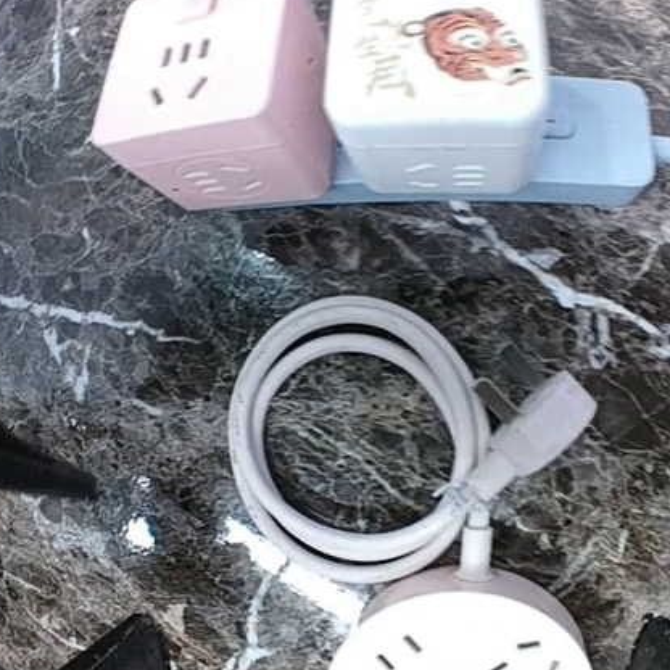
If this image were split down the middle into two tiles, which tile would hold the pink cube at (213, 92), right or left?

left

If I drag the loose plug at (545, 432) straight toward the pink cube at (213, 92), which way does it move in the image, left or right?

left

Suppose the wrist-camera picture is spun 180 degrees. Of the blue power strip at (590, 136) or the loose plug at (545, 432), which ends up closer to the image's bottom?

the blue power strip

